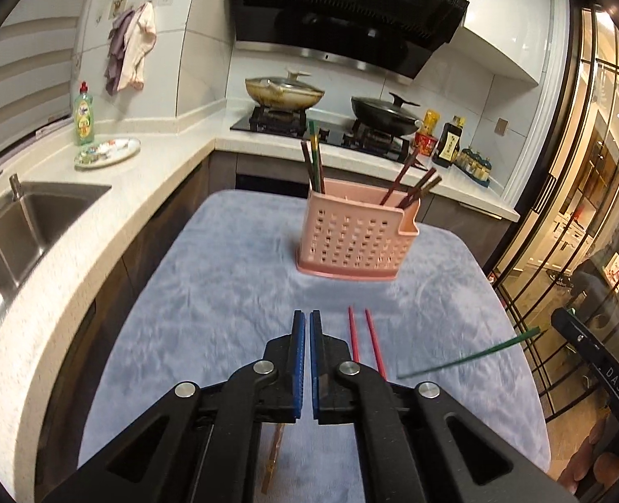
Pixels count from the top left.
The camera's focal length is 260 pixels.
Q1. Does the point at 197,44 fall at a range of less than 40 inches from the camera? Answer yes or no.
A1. yes

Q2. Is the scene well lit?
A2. Yes, the scene is brightly and fairly evenly lit.

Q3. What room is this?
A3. This is a kitchen.

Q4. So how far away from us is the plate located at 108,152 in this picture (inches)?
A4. 19.2 inches

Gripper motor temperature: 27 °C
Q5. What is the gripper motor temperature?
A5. The gripper motor temperature is 27 °C.

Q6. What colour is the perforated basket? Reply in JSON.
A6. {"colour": "pink"}

